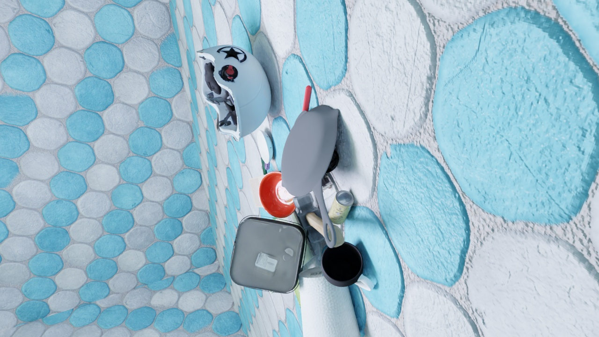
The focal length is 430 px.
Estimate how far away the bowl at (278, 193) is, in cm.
117.5
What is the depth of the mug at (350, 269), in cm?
88.7
